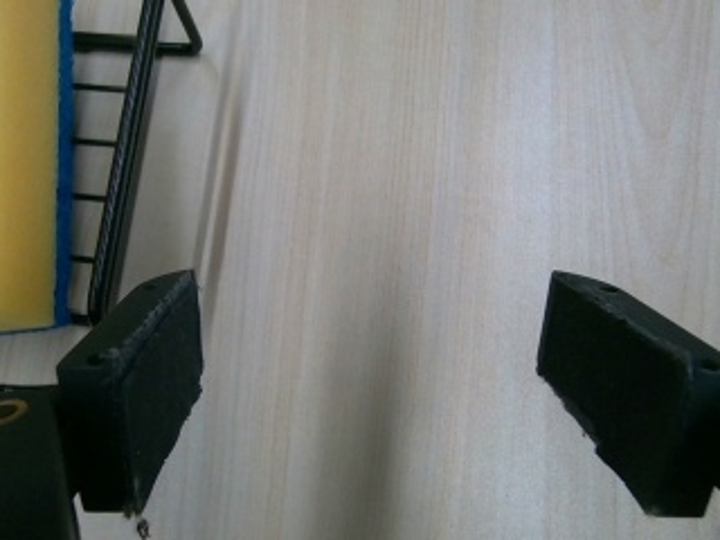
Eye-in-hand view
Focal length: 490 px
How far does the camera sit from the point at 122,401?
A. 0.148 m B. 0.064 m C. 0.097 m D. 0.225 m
B
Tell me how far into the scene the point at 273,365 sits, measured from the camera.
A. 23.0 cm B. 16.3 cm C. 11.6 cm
B
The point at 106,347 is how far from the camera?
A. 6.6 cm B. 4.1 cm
A
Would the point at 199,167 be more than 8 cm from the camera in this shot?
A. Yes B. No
A
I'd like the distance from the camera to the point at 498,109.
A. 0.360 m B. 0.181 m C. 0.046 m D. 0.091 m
B
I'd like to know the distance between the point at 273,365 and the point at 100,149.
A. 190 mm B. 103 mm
B
